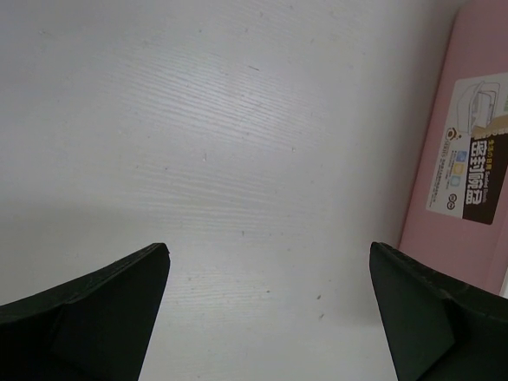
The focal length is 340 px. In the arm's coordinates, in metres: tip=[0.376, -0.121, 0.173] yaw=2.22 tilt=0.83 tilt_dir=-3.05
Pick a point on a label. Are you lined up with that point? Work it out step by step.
Label: at (486, 106)
Where the gripper would land, going straight down: (179, 199)
Offset right in the picture ≈ 0.297 m
Offset up in the picture ≈ 0.079 m
Picture right, in the arm's axes = (cos(yaw), sin(yaw)) = (cos(2.22), sin(2.22)) = (-0.605, 0.797)
Picture up, in the arm's axes = (-sin(yaw), cos(yaw)) = (-0.797, -0.605)
Move = offset right * picture right + offset up * picture up = 0.297 * (-0.605, 0.797) + 0.079 * (-0.797, -0.605) = (-0.243, 0.189) m
New position = tip + move = (0.376, -0.121) + (-0.243, 0.189) = (0.133, 0.068) m
Distance to move = sqrt((-0.243)^2 + 0.189^2) = 0.308 m
Lined up (within 0.02 m)? 0.308 >= 0.02, so no
